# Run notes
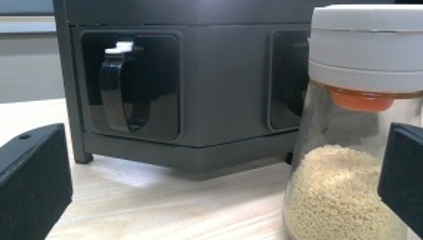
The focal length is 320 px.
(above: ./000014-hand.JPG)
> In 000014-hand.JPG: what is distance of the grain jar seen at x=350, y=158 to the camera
Approximately 15.5cm
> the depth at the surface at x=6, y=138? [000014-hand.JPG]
Approximately 34.4cm
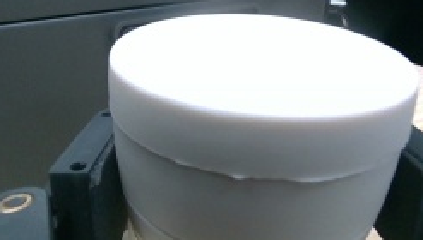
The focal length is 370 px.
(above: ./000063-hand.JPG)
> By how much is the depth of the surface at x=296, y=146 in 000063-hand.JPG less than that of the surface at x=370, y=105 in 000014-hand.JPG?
9.0cm
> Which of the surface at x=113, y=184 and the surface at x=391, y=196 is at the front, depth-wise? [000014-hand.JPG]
The surface at x=391, y=196
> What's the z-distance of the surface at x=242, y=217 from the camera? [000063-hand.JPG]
Approximately 6.3cm
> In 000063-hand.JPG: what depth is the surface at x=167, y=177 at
Approximately 6.5cm
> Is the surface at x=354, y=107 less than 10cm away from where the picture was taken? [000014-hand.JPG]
Nope
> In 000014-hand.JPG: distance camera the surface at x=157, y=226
Approximately 20.1cm
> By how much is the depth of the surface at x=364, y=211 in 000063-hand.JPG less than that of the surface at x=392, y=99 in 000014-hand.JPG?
7.5cm
